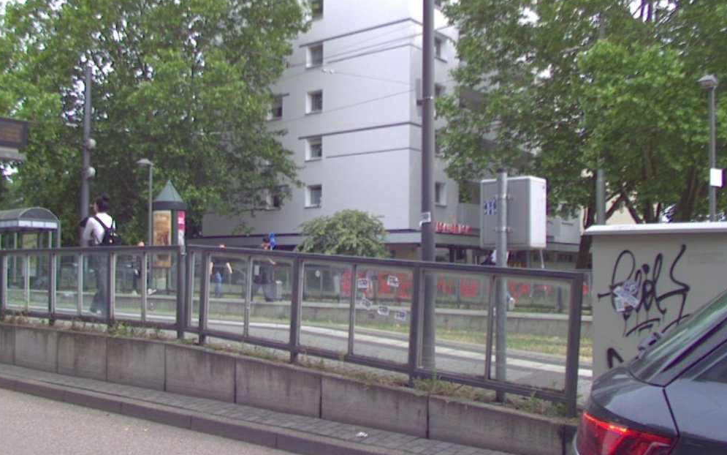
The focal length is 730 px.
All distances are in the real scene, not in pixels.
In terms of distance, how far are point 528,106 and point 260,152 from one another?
15.0 metres

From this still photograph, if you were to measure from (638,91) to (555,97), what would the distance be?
477 inches

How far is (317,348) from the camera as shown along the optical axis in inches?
278

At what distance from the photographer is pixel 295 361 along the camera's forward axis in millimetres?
6248

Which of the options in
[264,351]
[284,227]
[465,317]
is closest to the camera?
[264,351]

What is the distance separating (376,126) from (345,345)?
114 feet

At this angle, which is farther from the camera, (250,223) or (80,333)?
(250,223)

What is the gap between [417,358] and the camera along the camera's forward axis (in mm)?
6533

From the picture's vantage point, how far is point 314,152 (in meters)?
44.8

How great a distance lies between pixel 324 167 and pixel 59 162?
15.0m

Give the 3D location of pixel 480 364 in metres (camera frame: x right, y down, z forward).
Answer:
(0.98, 1.14, 6.33)

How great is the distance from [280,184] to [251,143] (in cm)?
397

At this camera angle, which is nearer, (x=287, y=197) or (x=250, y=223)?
(x=287, y=197)

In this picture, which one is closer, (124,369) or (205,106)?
(124,369)

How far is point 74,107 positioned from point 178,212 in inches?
589

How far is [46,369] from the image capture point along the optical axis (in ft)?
27.3

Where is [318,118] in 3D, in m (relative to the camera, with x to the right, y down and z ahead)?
(-2.69, -6.31, 43.62)

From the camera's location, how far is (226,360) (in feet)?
21.4

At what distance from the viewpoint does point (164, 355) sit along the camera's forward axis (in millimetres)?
7033

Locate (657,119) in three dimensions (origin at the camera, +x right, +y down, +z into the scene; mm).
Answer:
(9981, -3562, 26389)

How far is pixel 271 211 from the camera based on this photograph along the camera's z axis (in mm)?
45914

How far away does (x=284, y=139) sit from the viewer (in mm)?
45096

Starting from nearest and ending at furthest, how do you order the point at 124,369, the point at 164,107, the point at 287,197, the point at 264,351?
the point at 264,351, the point at 124,369, the point at 164,107, the point at 287,197
